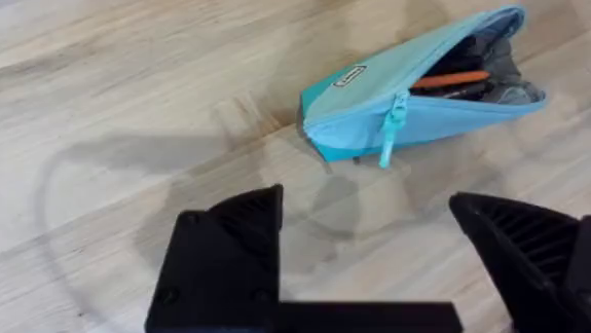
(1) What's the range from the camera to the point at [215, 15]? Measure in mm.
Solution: 358
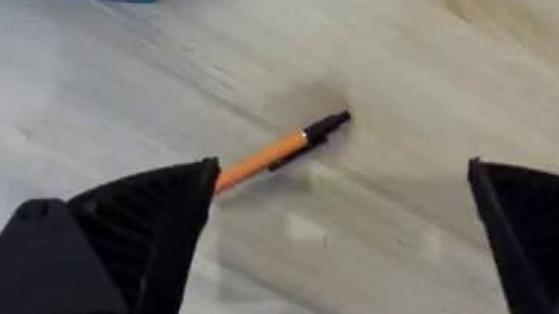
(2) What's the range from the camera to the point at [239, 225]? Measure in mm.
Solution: 376
